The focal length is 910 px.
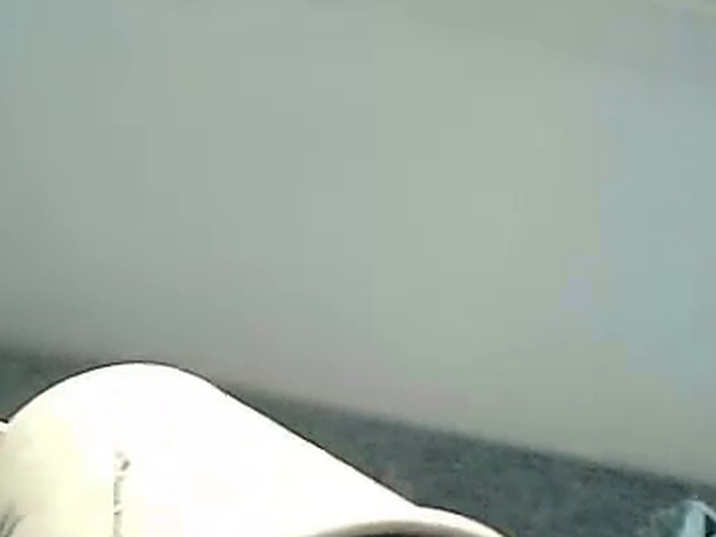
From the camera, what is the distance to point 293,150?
398 millimetres

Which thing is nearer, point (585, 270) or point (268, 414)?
point (585, 270)

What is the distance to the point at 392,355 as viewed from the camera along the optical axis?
450mm

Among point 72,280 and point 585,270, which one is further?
point 72,280

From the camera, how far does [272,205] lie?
0.416m

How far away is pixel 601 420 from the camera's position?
44.2cm

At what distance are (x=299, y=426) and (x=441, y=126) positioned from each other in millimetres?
179

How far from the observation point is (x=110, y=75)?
399mm

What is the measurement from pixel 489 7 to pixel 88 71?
17.0 cm

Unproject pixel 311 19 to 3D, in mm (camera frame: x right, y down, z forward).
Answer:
(-17, -93, 359)

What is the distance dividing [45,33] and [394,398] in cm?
22.5

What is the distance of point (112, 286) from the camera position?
0.468 m

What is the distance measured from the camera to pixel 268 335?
462mm

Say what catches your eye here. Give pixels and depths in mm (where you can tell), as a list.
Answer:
- cup (177, 497)
- pale wall (439, 171): 385 mm

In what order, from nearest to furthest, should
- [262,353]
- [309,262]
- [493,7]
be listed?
[493,7] → [309,262] → [262,353]

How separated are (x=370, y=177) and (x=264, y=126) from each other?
48mm

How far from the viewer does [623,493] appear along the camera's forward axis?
441 mm

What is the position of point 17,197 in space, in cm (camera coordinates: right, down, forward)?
(-15.6, -3.2, 44.9)
